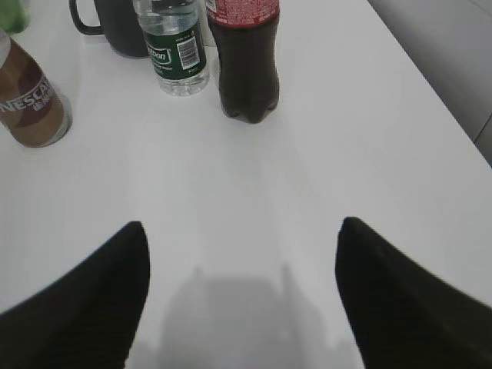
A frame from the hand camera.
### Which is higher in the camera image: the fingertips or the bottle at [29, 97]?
The bottle at [29, 97] is higher in the camera image.

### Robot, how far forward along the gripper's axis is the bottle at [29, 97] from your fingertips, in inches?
I'd say 8.8 inches.

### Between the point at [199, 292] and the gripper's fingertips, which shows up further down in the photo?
In the photo, the point at [199, 292] appears further down.

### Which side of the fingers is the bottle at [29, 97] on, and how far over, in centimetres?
That's 17.7 centimetres to the left.

